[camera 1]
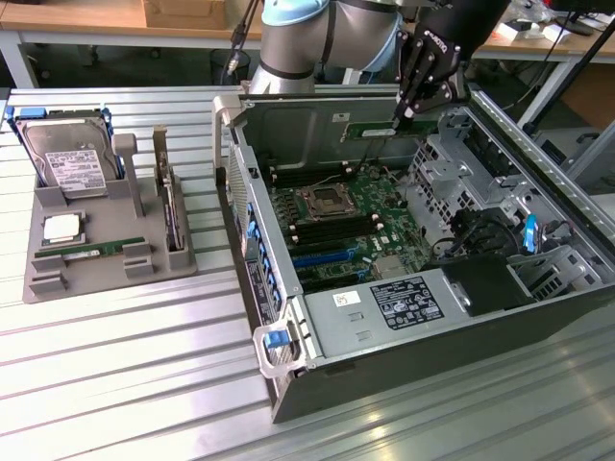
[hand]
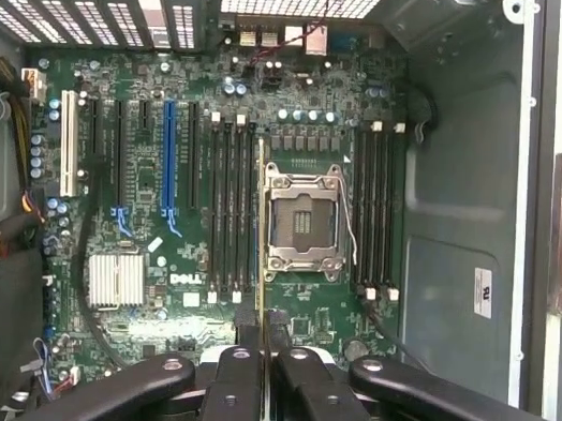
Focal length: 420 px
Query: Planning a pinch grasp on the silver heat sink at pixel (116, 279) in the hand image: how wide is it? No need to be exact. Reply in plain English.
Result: The silver heat sink at pixel (116, 279) in the hand image: about 4 centimetres.
